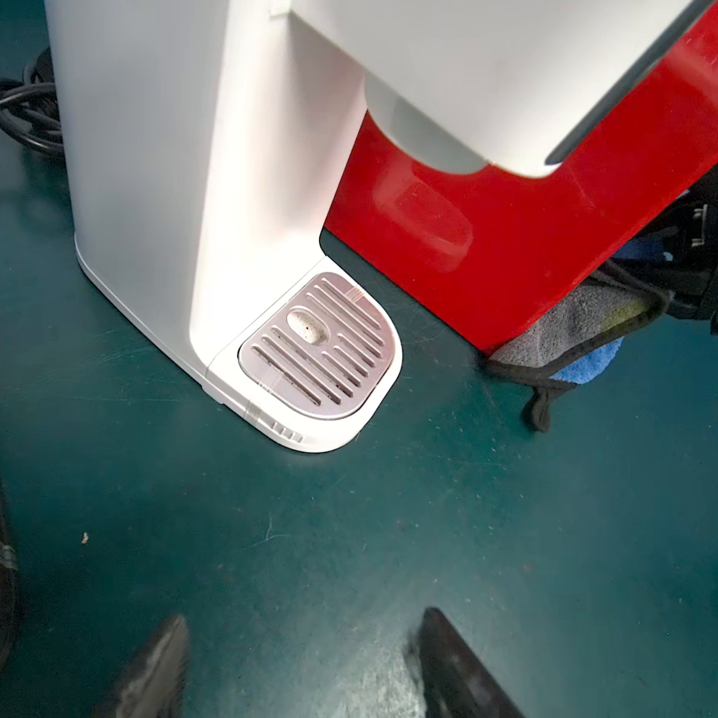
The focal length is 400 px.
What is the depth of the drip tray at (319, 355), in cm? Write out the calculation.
Physical size ≈ 6.6 cm
Edge pixels: (281, 308), (367, 397)
Size in pixels = √((367 − 281)² + (397 − 308)²) = 124 px
Depth = focal length × physical size / size in pixels = 400 × 6.6 / 124 = 21.3 cm
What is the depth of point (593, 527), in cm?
25.2
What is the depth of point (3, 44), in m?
0.278
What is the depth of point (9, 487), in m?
0.166
